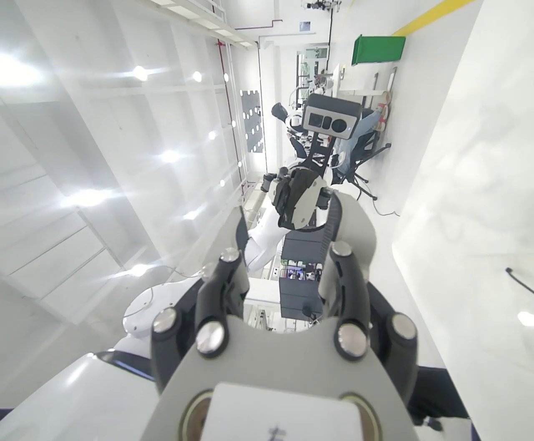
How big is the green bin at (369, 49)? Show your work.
Physical span: about 48.5 cm
Opposite edges: (353, 50), (402, 51)
Span in pixels = sqrt((402 - 353)^2 + (51 - 50)^2) = 49 px
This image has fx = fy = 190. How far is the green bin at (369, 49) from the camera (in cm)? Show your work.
Distance = focal length * physical span / span in pixels = 190 * 48.5 / 49 = 188.1 cm
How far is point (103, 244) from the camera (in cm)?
319.8
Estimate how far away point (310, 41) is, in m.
5.412
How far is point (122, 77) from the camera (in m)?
3.241
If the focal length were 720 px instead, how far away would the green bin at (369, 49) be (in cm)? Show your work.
Distance = focal length * physical span / span in pixels = 720 * 48.5 / 49 = 712.7 cm
